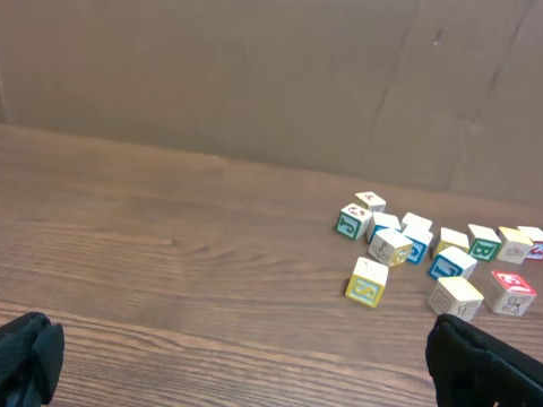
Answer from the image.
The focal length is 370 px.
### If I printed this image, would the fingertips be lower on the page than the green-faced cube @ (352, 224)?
Yes.

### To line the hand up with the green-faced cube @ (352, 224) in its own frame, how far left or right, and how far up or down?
14.3 centimetres to the right / 14.2 centimetres down.

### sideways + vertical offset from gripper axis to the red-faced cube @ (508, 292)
26.6 centimetres to the right / 15.8 centimetres down.

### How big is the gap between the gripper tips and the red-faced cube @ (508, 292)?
37.2 centimetres.

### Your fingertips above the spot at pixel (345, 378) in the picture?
Yes.

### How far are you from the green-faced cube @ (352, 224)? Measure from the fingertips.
37.2 centimetres.

